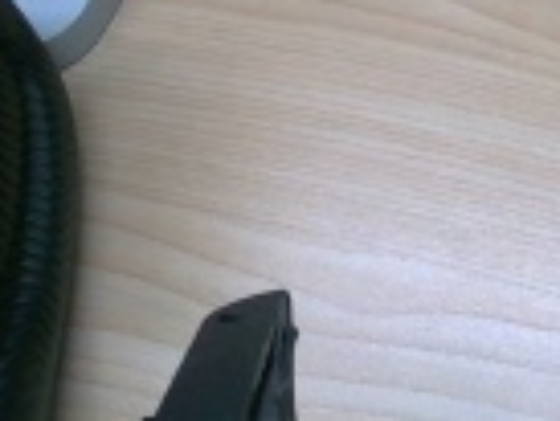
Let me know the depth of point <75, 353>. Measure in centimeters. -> 24.2
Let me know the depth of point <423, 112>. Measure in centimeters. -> 26.0
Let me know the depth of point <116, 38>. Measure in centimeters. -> 30.8
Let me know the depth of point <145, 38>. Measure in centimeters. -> 30.5
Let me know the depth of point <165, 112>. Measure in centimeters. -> 28.4
